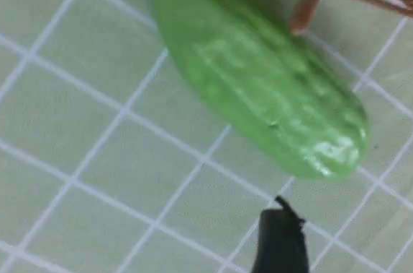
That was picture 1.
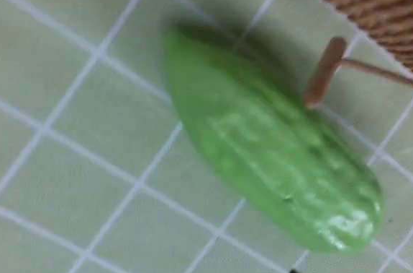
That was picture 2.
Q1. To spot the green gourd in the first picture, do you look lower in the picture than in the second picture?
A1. No

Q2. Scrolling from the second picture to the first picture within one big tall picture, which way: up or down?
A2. Down

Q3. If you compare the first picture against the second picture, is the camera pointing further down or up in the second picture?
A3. Up

